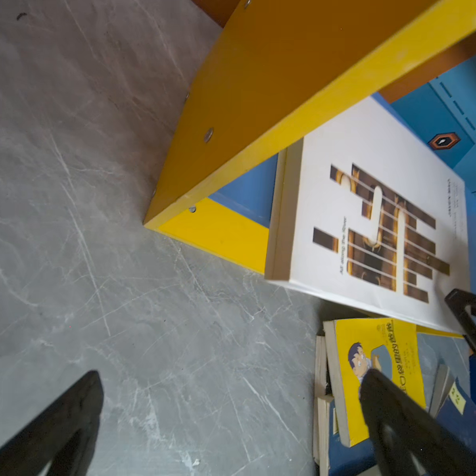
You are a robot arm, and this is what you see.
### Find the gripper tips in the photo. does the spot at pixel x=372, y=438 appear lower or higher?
lower

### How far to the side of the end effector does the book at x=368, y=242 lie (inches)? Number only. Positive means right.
+4.3

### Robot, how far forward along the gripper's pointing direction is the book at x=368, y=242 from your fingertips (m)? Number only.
0.122

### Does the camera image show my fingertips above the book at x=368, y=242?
no

